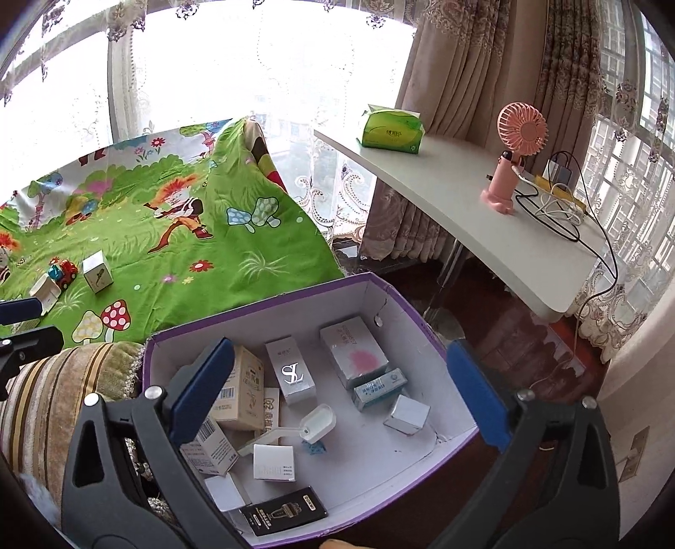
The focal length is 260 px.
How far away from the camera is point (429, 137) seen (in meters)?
0.74

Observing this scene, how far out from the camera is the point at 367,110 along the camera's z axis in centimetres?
51.7

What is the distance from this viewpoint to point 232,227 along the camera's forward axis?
0.37 metres

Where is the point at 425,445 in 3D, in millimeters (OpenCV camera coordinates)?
(110, 241, 267)

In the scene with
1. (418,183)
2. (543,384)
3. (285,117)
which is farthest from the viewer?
(543,384)

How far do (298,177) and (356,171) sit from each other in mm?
259

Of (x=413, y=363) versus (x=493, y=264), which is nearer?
(x=493, y=264)

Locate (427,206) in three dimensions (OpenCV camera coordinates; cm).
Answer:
(12.1, -7.9, 34.5)

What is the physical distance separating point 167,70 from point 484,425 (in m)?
0.90

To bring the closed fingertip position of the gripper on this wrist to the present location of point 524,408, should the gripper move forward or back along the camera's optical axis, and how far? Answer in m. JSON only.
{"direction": "back", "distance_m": 0.075}

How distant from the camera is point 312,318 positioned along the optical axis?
1.155 feet

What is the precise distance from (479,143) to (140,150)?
46.68 inches

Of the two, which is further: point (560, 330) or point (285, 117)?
point (560, 330)

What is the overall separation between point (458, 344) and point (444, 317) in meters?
1.13

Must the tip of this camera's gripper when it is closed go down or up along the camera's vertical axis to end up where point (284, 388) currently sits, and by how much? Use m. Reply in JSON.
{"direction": "down", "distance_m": 0.117}

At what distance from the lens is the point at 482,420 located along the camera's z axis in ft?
0.22

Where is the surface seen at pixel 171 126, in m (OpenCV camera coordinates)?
(-0.497, -0.400, 0.565)

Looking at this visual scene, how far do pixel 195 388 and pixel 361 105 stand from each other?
0.88 metres

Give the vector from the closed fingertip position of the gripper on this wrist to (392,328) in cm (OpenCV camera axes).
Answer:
(6.8, 5.3, 21.4)

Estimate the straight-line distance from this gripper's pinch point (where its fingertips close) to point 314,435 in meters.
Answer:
0.18

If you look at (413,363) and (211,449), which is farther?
(413,363)

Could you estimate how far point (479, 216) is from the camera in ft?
1.10

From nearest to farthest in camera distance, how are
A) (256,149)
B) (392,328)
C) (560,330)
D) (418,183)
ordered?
(392,328) < (418,183) < (256,149) < (560,330)

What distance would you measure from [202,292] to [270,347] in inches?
4.57

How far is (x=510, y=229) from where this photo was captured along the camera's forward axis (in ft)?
1.06

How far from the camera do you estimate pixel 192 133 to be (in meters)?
0.58

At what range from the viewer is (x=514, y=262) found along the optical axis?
258 mm
